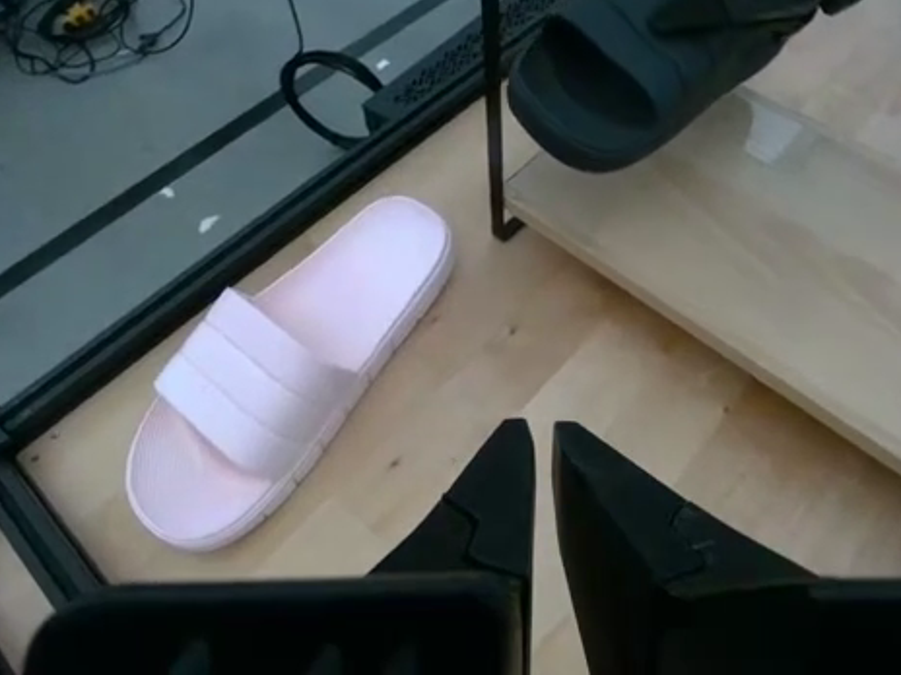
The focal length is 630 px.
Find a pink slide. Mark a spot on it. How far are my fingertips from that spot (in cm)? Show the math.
Where the fingertips would meet: pixel (541, 442), depth ≈ 11.0 cm
Pink slide: pixel (288, 373), depth ≈ 32.8 cm
Forward = object depth − fingertip depth = 32.8 − 11.0 = 21.8 cm
Right of the fingertips ≈ -11.2 cm
Down from the fingertips ≈ 0.2 cm
Straight-line distance = √(forward² + right² + down²) = √(21.8² + (-11.2)² + 0.2²) = 24.5 cm
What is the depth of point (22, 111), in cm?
184.1
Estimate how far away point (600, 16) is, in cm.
31.5
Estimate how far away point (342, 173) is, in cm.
45.9
